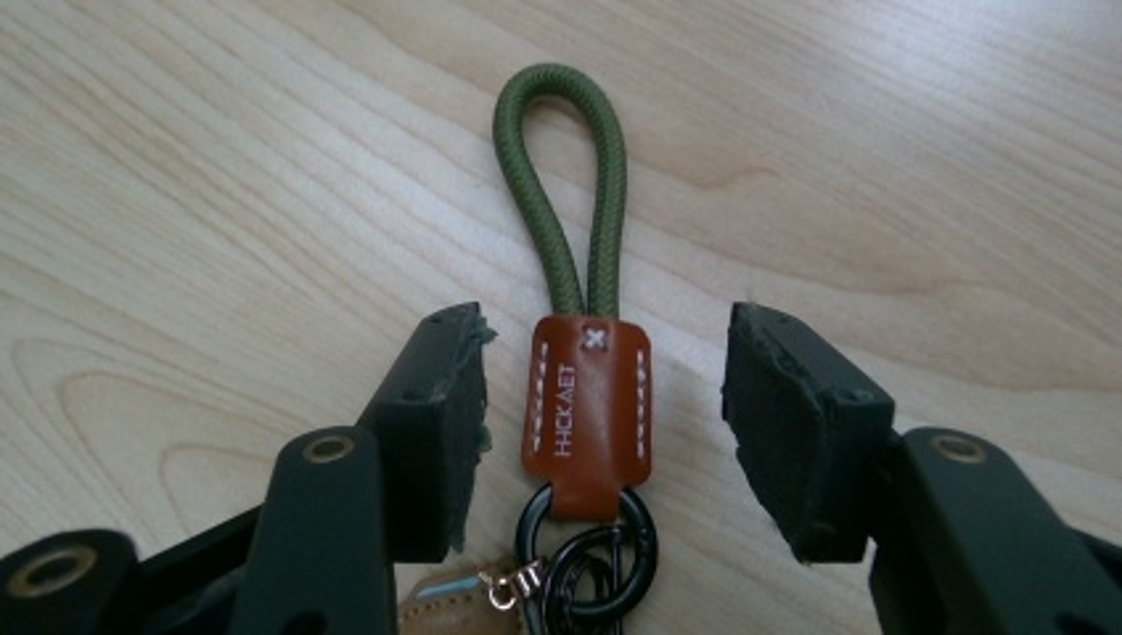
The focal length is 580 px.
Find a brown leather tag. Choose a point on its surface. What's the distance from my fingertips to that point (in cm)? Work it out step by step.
Where the fingertips would meet: at (605, 350), depth ≈ 11.2 cm
Brown leather tag: at (586, 432), depth ≈ 11.1 cm
Ahead = object depth - fingertip depth = 11.1 - 11.2 = -0.1 cm
Right of the fingertips ≈ -0.4 cm
Down from the fingertips ≈ 1.6 cm
Total distance = √(ahead² + right² + down²) = √((-0.1)² + (-0.4)² + 1.6²) = 1.7 cm
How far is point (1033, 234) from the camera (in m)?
0.134
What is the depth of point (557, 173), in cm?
13.9
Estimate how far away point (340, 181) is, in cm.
13.9
